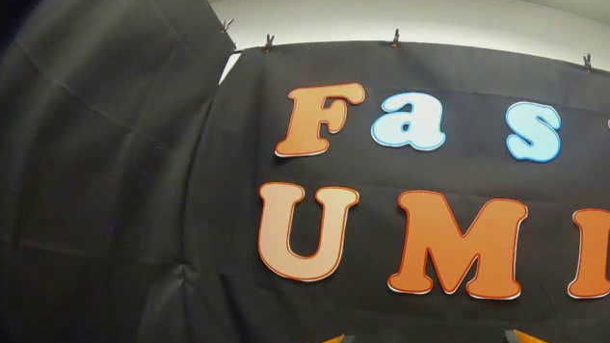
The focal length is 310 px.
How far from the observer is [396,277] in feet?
2.441

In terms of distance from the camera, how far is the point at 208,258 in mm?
1032

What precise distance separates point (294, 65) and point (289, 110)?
298 millimetres

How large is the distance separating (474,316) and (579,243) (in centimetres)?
38.8

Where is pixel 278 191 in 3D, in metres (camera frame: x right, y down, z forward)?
(-0.090, 0.073, 1.037)

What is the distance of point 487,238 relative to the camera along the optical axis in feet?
2.218

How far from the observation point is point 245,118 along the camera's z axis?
1230 millimetres

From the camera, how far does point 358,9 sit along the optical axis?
2169 mm

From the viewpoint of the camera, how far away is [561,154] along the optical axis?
26.74 inches

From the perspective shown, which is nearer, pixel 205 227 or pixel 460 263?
pixel 460 263

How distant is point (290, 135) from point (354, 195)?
0.378 metres

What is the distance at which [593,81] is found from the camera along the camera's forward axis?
73.2cm

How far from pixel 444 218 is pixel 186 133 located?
105.0 centimetres

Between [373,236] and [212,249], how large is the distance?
0.591 metres

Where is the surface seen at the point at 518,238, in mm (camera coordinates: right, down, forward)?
(556, 202, 643)

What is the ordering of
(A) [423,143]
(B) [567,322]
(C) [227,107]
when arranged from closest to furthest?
(B) [567,322], (A) [423,143], (C) [227,107]

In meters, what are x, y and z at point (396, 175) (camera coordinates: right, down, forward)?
(0.269, 0.014, 0.874)

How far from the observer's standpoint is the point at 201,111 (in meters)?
1.304

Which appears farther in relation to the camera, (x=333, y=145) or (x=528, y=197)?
(x=333, y=145)

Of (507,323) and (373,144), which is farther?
(373,144)

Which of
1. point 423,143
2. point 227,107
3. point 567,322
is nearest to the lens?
point 567,322

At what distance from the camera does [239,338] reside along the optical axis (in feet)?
3.024

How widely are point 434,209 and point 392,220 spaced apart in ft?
0.402
